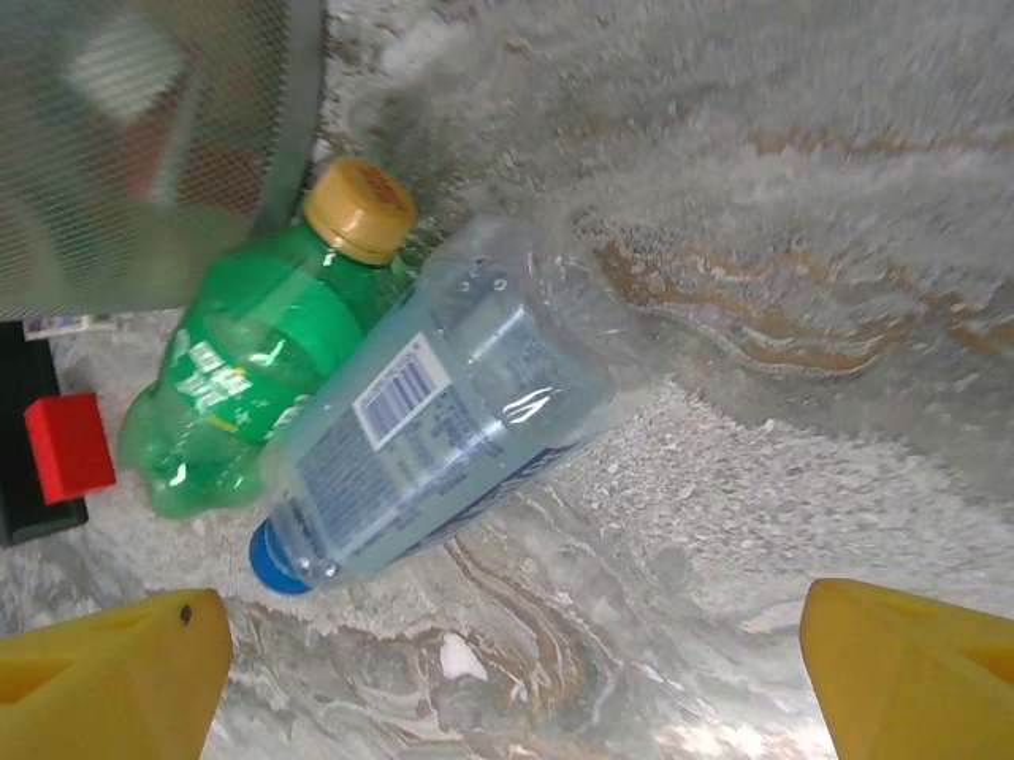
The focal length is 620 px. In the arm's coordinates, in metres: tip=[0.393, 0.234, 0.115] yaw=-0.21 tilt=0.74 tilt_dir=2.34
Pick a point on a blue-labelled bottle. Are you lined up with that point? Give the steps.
Blue-labelled bottle: at (504, 360)
Going straight down, the gripper lands at: (721, 491)
Gap right in the picture: about -0.029 m
Gap up in the picture: about 0.038 m
Picture right, in the arm's axes = (cos(yaw), sin(yaw)) = (cos(-0.21), sin(-0.21)) = (0.978, -0.208)
Picture up, in the arm's axes = (-sin(yaw), cos(yaw)) = (0.208, 0.978)
Move = gap right * picture right + gap up * picture up = -0.029 * (0.978, -0.208) + 0.038 * (0.208, 0.978) = (-0.020, 0.043) m
Target = tip + move = (0.393, 0.234) + (-0.020, 0.043) = (0.373, 0.277) m
Distance to move = sqrt((-0.020)^2 + 0.043^2) = 0.047 m
Lined up (within 0.02 m)? 0.047 >= 0.02, so no
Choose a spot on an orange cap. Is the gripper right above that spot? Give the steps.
Orange cap: at (360, 212)
Going straight down, the gripper lands at: (721, 491)
Gap right in the picture: about -0.086 m
Gap up in the picture: about 0.080 m
Picture right, in the arm's axes = (cos(yaw), sin(yaw)) = (cos(-0.21), sin(-0.21)) = (0.978, -0.208)
Picture up, in the arm's axes = (-sin(yaw), cos(yaw)) = (0.208, 0.978)
Move = gap right * picture right + gap up * picture up = -0.086 * (0.978, -0.208) + 0.080 * (0.208, 0.978) = (-0.067, 0.096) m
Target = tip + move = (0.393, 0.234) + (-0.067, 0.096) = (0.326, 0.330) m
Distance to move = sqrt((-0.067)^2 + 0.096^2) = 0.117 m
Lined up (within 0.02 m)? 0.117 >= 0.02, so no
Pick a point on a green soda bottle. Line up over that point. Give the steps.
Green soda bottle: at (290, 301)
Going straight down, the gripper lands at: (721, 491)
Gap right in the picture: about -0.112 m
Gap up in the picture: about 0.056 m
Picture right, in the arm's axes = (cos(yaw), sin(yaw)) = (cos(-0.21), sin(-0.21)) = (0.978, -0.208)
Picture up, in the arm's axes = (-sin(yaw), cos(yaw)) = (0.208, 0.978)
Move = gap right * picture right + gap up * picture up = -0.112 * (0.978, -0.208) + 0.056 * (0.208, 0.978) = (-0.098, 0.078) m
Target = tip + move = (0.393, 0.234) + (-0.098, 0.078) = (0.295, 0.312) m
Distance to move = sqrt((-0.098)^2 + 0.078^2) = 0.125 m
Lined up before moving (within 0.02 m)? 0.125 >= 0.02, so no
